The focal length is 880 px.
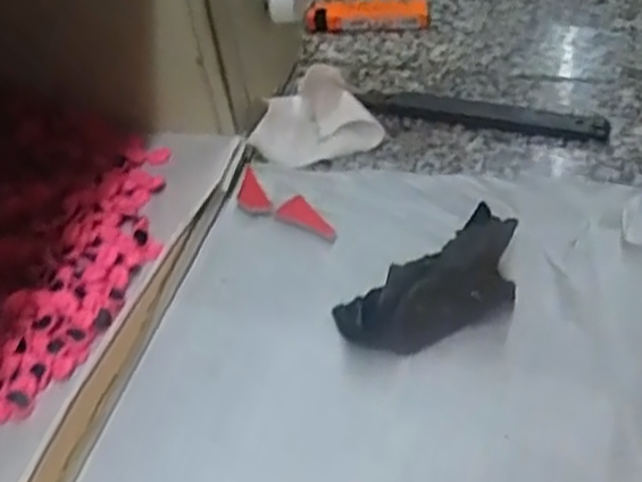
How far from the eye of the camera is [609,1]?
0.570 metres

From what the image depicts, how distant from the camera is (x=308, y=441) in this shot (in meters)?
0.352

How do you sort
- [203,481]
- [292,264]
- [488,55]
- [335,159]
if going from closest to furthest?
1. [203,481]
2. [292,264]
3. [335,159]
4. [488,55]

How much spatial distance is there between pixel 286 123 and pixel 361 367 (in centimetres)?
17.2

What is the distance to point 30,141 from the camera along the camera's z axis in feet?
1.493

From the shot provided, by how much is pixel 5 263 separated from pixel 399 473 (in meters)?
0.197

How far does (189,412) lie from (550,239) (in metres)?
0.181

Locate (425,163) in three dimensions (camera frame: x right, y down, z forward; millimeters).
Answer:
(56, -41, 468)

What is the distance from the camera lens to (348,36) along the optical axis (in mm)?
572

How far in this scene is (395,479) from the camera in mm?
334

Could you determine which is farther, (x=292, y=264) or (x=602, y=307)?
(x=292, y=264)

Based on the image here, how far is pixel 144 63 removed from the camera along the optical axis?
45.4cm

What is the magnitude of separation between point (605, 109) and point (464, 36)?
115 mm

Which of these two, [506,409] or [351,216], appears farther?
[351,216]

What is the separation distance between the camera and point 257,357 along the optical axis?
0.387 metres

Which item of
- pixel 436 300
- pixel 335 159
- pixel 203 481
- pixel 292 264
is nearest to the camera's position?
pixel 203 481

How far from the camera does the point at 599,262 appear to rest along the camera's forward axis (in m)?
0.393

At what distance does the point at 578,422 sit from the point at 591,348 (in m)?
0.036

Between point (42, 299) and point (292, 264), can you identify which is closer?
point (42, 299)

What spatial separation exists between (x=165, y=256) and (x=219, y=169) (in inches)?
2.63

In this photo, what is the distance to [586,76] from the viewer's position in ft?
1.690

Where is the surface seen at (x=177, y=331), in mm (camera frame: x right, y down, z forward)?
(-65, 41, 405)

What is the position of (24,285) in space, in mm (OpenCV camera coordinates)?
(-131, 20, 396)
